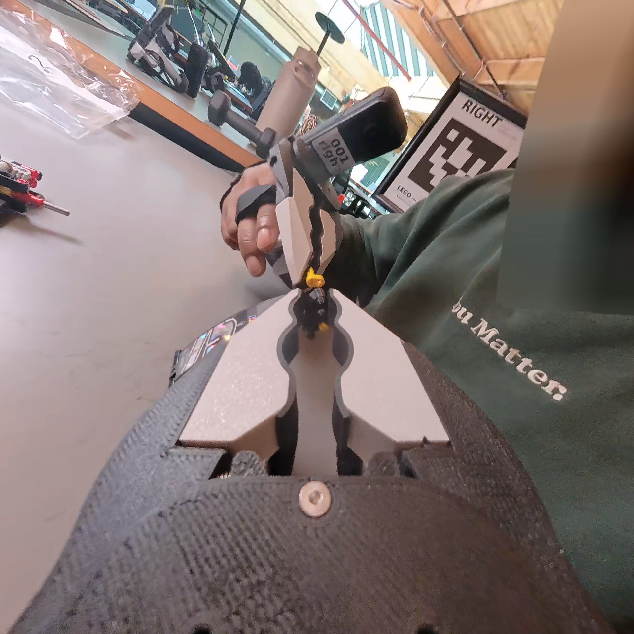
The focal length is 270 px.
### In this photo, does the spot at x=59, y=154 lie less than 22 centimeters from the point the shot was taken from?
nope

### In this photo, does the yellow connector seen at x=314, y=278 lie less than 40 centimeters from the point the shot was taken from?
yep

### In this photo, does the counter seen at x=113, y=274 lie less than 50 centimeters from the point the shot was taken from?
yep

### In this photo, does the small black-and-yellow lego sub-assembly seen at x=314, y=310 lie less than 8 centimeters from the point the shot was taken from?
nope

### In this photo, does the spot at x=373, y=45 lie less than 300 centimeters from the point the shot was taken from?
nope

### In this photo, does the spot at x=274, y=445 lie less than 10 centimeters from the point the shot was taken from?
yep

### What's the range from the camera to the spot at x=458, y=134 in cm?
62

